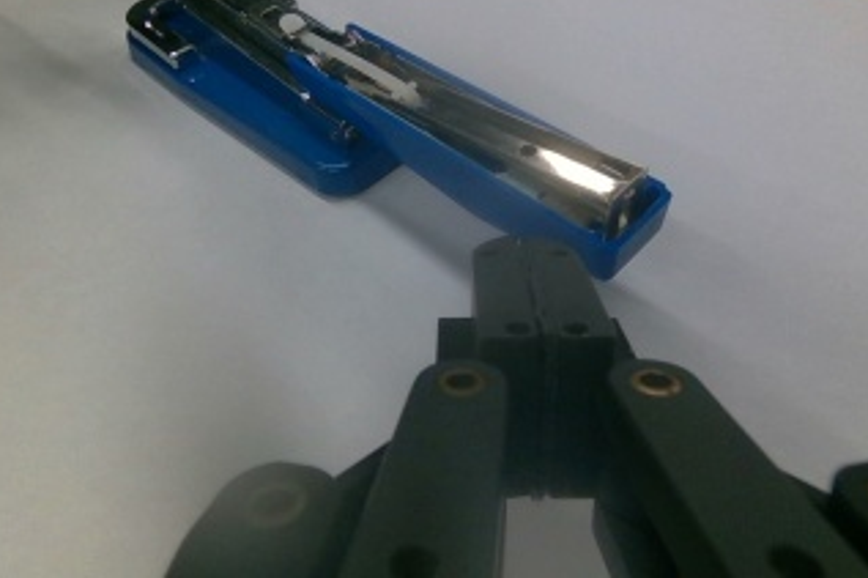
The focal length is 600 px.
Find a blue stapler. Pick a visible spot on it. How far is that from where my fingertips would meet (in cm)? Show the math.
Where the fingertips would meet: pixel (514, 283), depth ≈ 11.2 cm
Blue stapler: pixel (340, 105), depth ≈ 16.8 cm
Ahead = object depth - fingertip depth = 16.8 - 11.2 = 5.6 cm
Right of the fingertips ≈ -4.5 cm
Down from the fingertips ≈ -4.7 cm
Total distance = √(ahead² + right² + down²) = √(5.6² + (-4.5)² + (-4.7)²) = 8.6 cm
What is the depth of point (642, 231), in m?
0.12
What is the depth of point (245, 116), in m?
0.19
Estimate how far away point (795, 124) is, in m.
0.19
